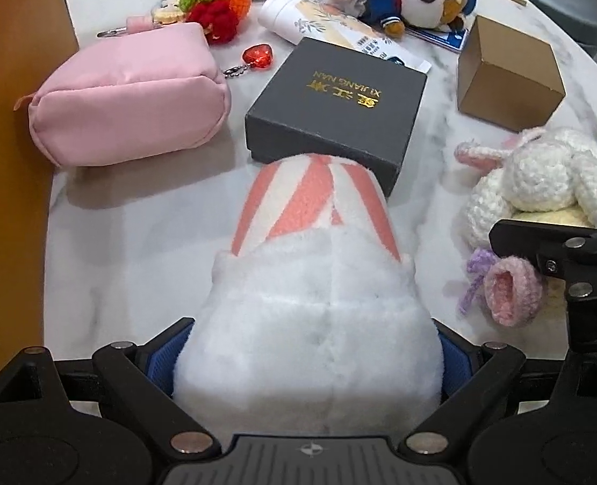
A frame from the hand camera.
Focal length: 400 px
How far away from the viewer does pixel <120, 23> sit?
Options: 0.259 meters | 0.363 meters
0.259 meters
Let me check the distance from pixel <571, 140> to pixel <552, 177>. (in metres)
0.033 meters
Roughly how far is pixel <468, 294> from pixel <381, 356> in the actual scene?
Options: 0.057 meters | 0.097 meters
0.097 meters
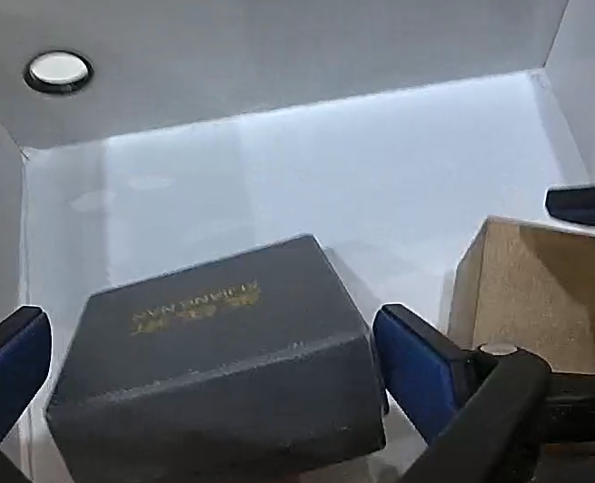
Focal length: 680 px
How far away from the viewer does pixel <535, 264> sit?
Options: 0.354 meters | 0.090 meters | 0.178 meters | 0.045 meters
0.178 meters
Let me check the distance from pixel <343, 470> to pixel <569, 435>.
Options: 0.031 meters | 0.220 meters | 0.059 meters | 0.114 meters
0.114 meters
Roughly how far is pixel <501, 74> from pixel <586, 86> in the actual scene?
Options: 0.059 meters | 0.041 meters | 0.085 meters
0.041 meters
